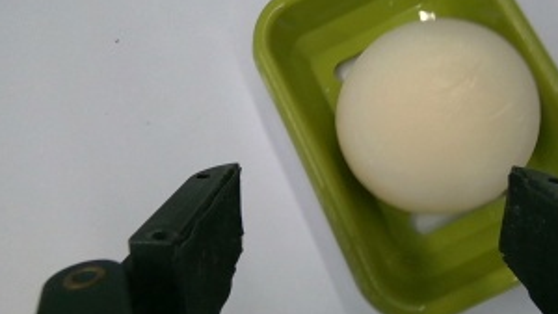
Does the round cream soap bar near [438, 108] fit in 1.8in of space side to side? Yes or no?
No.
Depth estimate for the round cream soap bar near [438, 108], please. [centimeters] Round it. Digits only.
12
